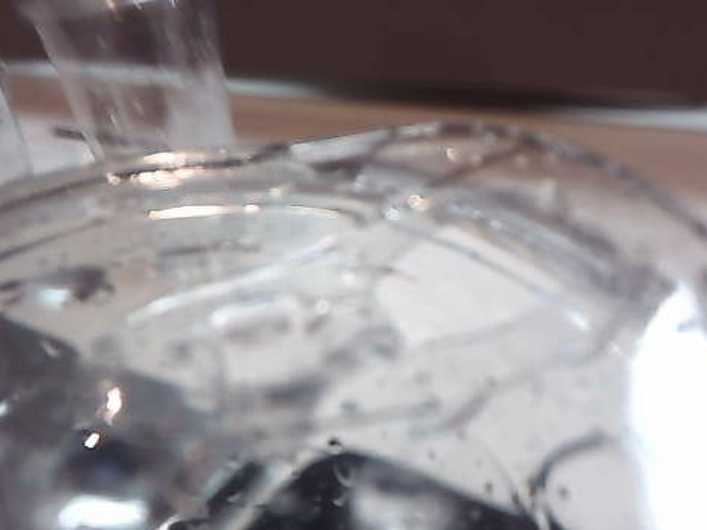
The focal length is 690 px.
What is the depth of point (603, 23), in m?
0.427
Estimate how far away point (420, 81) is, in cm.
53.1
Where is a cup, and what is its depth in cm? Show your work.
Position in the image: (139, 67)
Endpoints: (61, 80), (220, 60)
Span in the image = √((220 - 61)² + (80 - 60)²) = 160 px
Real span ≈ 7.7 cm
Depth = focal length · real span / span in the image = 690 · 7.7 / 160 = 33.2 cm
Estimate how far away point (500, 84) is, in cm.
49.4
